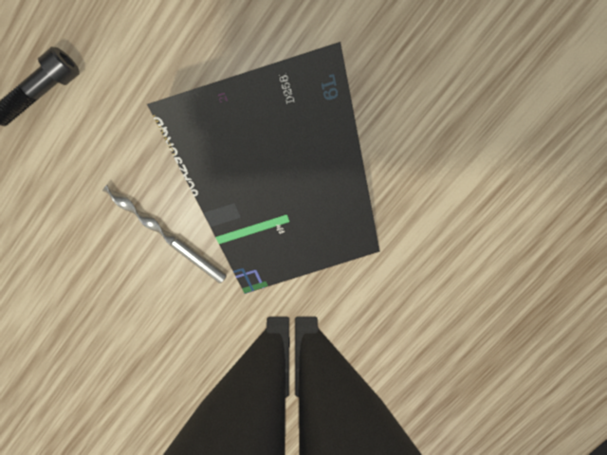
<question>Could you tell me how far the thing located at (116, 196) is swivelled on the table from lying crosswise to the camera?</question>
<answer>44°</answer>
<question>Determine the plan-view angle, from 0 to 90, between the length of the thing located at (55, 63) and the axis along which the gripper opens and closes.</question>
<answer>36°</answer>
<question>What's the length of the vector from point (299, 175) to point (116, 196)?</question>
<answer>10.0 cm</answer>
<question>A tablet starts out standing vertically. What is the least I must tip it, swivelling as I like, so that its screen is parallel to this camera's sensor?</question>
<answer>71°</answer>
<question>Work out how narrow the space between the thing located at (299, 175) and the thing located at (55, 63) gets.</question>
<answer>4.1 cm</answer>
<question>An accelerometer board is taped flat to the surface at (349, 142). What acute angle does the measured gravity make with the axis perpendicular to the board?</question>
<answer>17°</answer>
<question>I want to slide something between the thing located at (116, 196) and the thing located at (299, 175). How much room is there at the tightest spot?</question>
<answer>0.5 cm</answer>
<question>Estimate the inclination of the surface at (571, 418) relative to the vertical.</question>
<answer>90°</answer>
